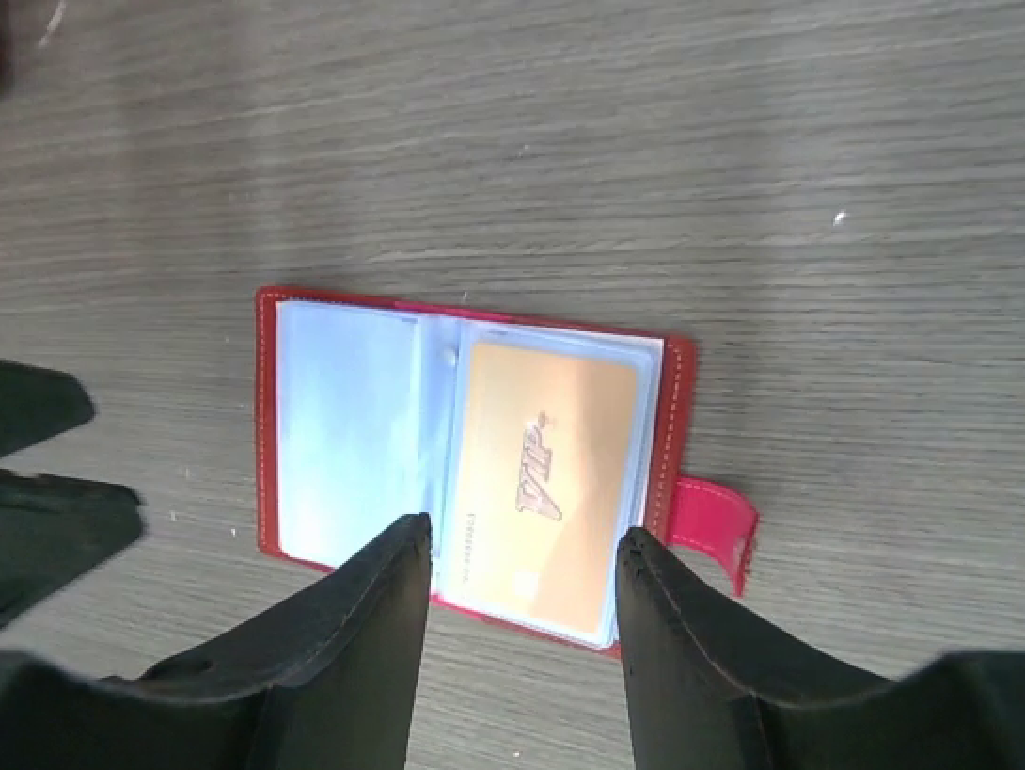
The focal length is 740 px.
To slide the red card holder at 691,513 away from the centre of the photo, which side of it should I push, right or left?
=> Left.
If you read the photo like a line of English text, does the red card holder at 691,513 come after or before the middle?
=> After.
